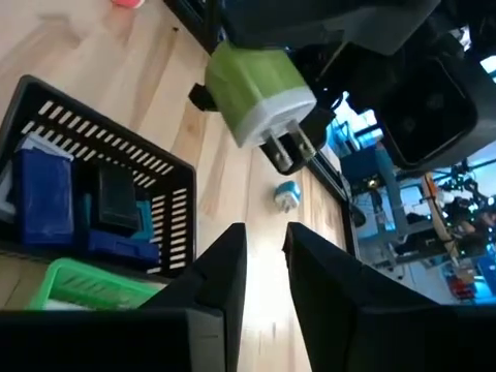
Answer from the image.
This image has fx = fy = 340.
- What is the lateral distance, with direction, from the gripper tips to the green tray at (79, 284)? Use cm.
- Something like 10.8 cm to the left.
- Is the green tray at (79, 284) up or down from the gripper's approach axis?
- Go down.
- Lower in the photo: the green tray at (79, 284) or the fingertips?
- The green tray at (79, 284) is lower in the photo.
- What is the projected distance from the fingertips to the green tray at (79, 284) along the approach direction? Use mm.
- Approximately 71 mm.
